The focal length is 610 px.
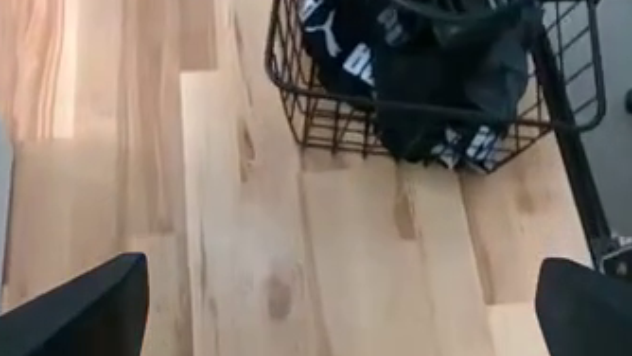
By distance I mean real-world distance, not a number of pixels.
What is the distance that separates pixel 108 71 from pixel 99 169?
0.10m

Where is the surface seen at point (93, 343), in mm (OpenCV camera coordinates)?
(-30, 22, 81)

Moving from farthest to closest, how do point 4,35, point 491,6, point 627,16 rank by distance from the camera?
1. point 627,16
2. point 4,35
3. point 491,6

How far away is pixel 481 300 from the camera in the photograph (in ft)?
1.57

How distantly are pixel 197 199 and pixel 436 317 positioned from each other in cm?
20.7

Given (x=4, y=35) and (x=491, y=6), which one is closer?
(x=491, y=6)

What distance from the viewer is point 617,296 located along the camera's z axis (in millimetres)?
89

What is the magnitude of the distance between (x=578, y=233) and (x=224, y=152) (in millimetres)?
299

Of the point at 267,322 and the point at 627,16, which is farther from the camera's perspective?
the point at 627,16

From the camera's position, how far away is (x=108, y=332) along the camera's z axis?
8.6 centimetres

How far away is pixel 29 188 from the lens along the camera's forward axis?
477 millimetres

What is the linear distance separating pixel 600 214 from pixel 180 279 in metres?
0.35

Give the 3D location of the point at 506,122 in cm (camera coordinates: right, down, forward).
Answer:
(13.7, -4.0, 45.0)

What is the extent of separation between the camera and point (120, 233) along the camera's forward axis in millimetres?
470

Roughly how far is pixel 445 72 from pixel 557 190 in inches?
6.50

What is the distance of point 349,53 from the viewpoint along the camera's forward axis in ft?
1.48

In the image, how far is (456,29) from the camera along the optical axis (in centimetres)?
41.4

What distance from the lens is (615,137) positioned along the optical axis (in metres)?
1.57

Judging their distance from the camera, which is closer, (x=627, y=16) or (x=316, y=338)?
(x=316, y=338)

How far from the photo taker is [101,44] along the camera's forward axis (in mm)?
539

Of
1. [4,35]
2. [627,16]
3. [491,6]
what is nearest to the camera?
[491,6]

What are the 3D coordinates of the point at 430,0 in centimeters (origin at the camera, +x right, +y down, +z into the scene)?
(7.7, -12.0, 42.3)

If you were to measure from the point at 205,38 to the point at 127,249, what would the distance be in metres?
0.20
